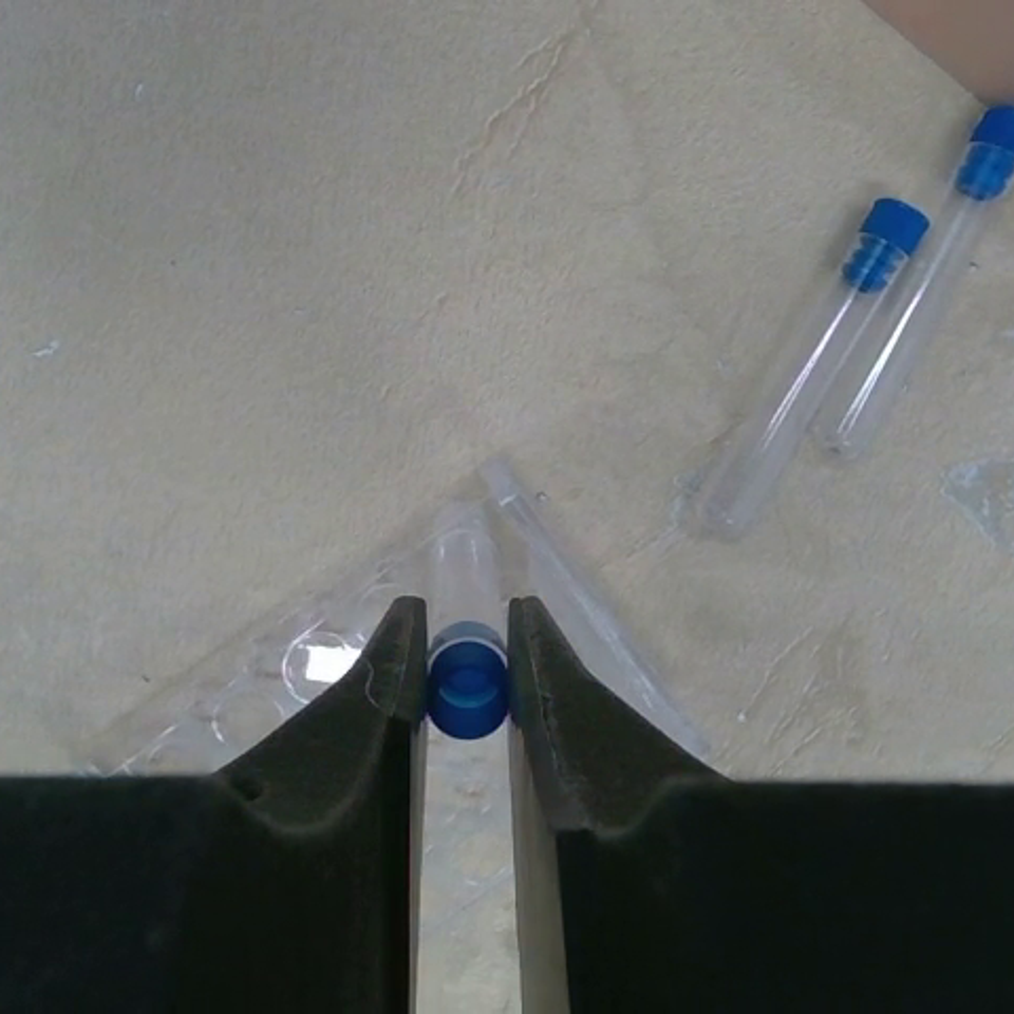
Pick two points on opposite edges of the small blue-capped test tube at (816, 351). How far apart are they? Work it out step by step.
Physical span ≈ 8.6 cm
Endpoints: (710, 533), (904, 203)
Apparent span = √((904 − 710)² + (533 − 203)²) = 383 px
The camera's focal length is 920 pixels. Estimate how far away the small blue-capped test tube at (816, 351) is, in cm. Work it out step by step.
Depth = focal length × physical span ÷ apparent span = 920 × 8.6 ÷ 383 = 20.7 cm
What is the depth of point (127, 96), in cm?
19.3
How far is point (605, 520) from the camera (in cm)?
22.4
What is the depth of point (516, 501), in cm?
22.1
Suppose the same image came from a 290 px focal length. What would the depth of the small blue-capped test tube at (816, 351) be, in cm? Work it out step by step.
Depth = focal length × physical span ÷ apparent span = 290 × 8.6 ÷ 383 = 6.5 cm
